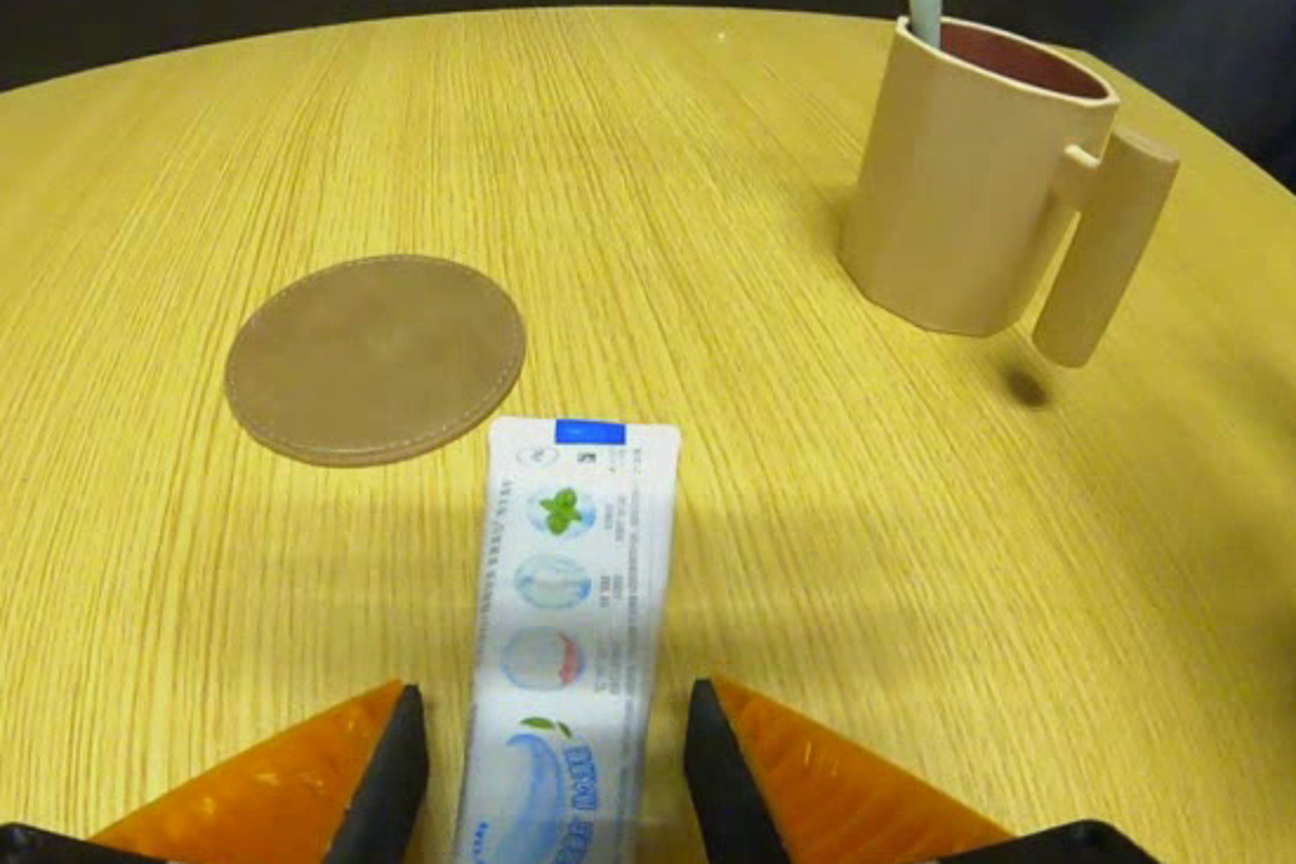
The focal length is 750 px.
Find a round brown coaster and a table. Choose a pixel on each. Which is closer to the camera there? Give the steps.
Round brown coaster: pixel (375, 359), depth ≈ 22.4 cm
Table: pixel (10, 570), depth ≈ 16.5 cm
Compare the depths: 16.5 < 22.4
Closer: table
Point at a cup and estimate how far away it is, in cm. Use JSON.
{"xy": [964, 205], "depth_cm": 19.2}
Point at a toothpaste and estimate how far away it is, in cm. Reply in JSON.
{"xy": [564, 712], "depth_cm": 13.2}
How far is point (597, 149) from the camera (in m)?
0.319
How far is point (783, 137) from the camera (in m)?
0.329
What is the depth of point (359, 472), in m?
0.195
